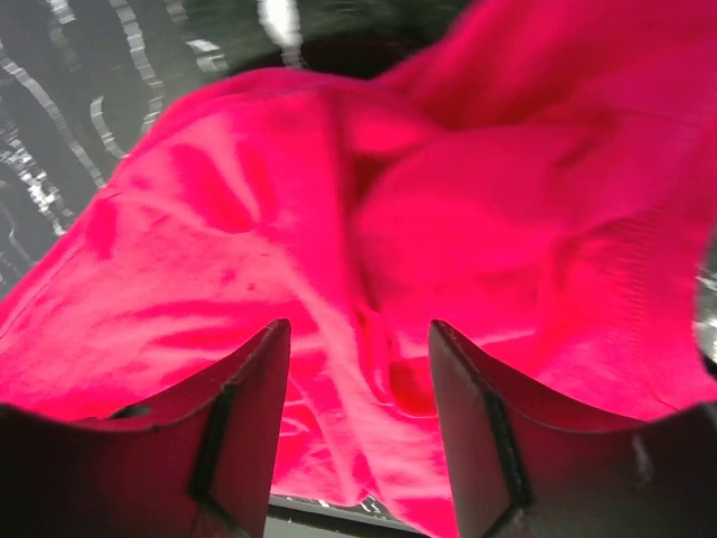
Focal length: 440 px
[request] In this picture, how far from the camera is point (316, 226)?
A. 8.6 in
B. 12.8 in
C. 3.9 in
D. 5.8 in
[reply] D.
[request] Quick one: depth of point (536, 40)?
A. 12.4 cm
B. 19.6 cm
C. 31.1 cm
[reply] A.
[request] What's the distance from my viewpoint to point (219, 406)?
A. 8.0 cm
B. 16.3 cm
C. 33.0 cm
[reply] A.
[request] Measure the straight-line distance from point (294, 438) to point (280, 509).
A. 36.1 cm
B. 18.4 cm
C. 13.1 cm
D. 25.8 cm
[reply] B.
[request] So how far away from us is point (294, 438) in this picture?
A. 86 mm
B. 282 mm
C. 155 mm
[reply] B.
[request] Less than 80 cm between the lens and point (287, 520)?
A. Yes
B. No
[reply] A.
